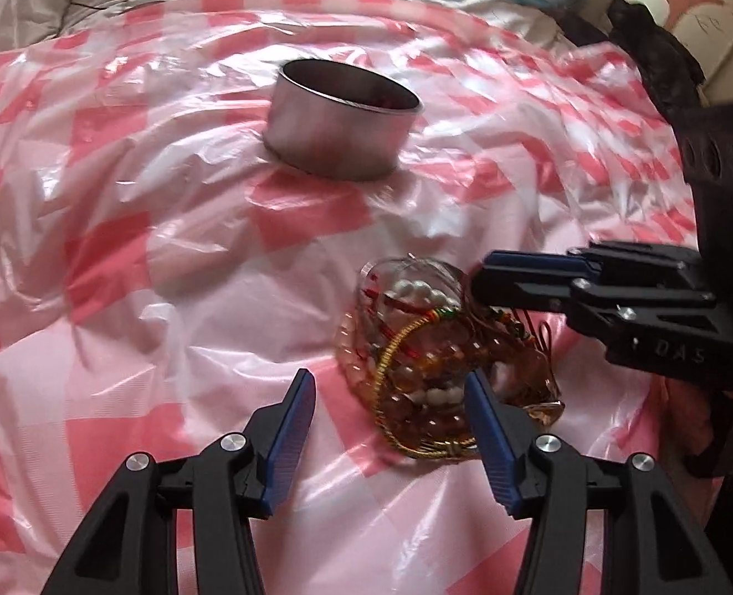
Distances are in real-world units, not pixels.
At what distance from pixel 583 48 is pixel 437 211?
32.23 inches

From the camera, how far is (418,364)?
0.454ft

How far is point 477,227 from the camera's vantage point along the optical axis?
0.190 meters

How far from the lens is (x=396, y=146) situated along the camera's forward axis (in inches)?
7.71

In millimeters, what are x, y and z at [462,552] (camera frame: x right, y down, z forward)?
(34, 96, 98)

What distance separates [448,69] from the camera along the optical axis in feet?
1.156

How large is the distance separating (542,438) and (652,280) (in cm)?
11.9

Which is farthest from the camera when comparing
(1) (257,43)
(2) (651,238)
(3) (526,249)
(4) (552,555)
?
(2) (651,238)

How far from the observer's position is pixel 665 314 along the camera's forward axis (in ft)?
0.281

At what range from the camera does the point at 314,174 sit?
188 mm

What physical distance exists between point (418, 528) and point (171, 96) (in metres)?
0.291

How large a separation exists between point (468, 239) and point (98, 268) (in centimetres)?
19.8

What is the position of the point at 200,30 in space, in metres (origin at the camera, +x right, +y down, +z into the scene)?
(-0.181, -0.279, 0.246)

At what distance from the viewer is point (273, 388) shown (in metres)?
0.128

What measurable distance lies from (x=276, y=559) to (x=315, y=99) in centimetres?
20.7

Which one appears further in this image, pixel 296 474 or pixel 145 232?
pixel 145 232

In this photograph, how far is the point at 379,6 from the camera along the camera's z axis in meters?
0.373

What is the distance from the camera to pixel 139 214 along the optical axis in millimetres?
144

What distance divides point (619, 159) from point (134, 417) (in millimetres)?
537

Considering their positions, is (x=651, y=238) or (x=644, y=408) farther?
(x=651, y=238)

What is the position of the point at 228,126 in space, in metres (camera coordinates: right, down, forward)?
(-0.092, -0.111, 0.190)

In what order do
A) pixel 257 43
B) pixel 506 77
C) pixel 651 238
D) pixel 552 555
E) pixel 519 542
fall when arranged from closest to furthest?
pixel 552 555
pixel 519 542
pixel 257 43
pixel 651 238
pixel 506 77

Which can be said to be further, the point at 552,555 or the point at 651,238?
the point at 651,238
